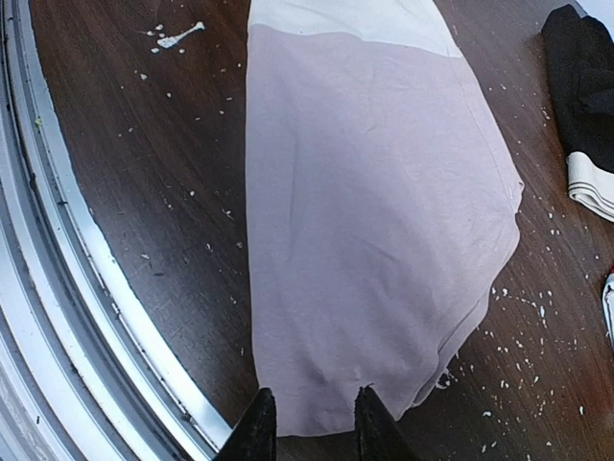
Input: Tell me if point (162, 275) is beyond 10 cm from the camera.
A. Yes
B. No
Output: A
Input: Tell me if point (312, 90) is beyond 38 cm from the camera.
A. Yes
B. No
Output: B
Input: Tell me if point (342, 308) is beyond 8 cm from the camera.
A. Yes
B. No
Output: A
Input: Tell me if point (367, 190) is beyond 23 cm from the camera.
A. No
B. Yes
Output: A
